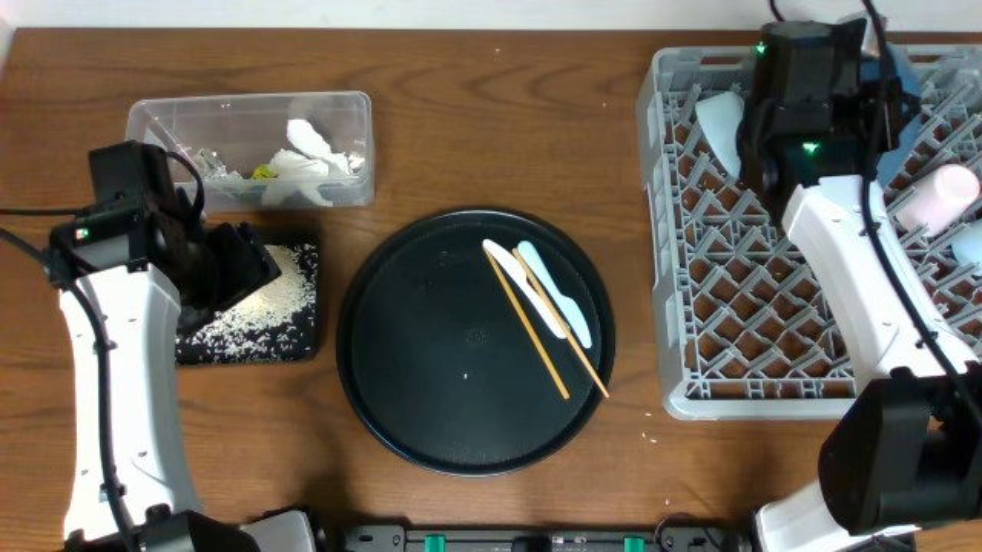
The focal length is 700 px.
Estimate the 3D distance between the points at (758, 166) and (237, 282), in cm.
48.0
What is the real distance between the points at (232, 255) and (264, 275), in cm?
3.5
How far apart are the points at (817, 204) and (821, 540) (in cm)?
27.1
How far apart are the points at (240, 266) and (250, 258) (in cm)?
1.2
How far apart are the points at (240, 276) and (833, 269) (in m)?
0.513
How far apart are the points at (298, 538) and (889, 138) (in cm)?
65.6
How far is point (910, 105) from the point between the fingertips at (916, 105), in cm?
1.6
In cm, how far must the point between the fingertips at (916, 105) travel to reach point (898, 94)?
9.4
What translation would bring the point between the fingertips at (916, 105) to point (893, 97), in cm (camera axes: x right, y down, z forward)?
-6.8, 1.2, -7.8
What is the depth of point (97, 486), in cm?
40.2
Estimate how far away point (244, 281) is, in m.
0.665
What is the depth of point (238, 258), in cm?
66.8
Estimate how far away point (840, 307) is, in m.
0.510
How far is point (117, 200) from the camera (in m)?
0.550
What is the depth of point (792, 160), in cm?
55.8
